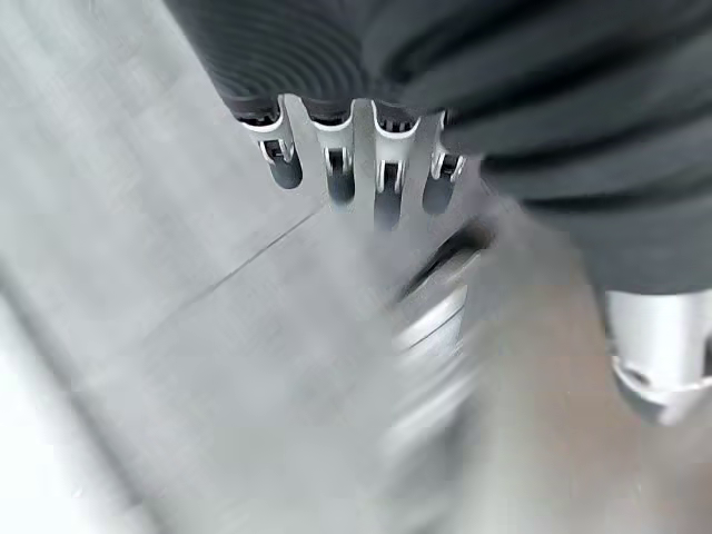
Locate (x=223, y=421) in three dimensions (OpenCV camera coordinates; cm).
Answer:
(-29.2, 27.9, 71.5)

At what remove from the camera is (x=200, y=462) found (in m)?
0.726

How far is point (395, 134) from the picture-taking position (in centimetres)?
13.1

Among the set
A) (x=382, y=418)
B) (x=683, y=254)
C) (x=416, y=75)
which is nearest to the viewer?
(x=416, y=75)

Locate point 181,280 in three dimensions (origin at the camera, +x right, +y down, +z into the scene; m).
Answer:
(-0.371, -0.009, 0.704)

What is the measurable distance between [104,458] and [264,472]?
360 mm

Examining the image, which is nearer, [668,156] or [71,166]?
[668,156]

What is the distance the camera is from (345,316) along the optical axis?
0.676 metres

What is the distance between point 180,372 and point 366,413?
39.2 cm

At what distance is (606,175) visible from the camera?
78 millimetres

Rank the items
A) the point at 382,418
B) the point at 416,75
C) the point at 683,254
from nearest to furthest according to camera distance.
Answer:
the point at 416,75
the point at 683,254
the point at 382,418

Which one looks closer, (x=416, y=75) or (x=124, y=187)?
(x=416, y=75)

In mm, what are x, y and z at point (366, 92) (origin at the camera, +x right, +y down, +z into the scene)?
(0, -39, 71)

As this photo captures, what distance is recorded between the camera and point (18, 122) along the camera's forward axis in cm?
72.7

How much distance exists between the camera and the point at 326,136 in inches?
5.29

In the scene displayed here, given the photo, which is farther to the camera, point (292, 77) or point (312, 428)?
point (312, 428)

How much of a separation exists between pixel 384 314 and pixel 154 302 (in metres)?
0.473

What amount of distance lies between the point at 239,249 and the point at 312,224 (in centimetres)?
15.5

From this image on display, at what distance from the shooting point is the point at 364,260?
66.5cm

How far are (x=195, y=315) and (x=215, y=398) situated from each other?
6.95 inches

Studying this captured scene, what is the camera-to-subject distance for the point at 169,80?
675 millimetres

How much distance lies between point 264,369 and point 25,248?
584 millimetres

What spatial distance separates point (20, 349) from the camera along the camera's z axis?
72.3 cm
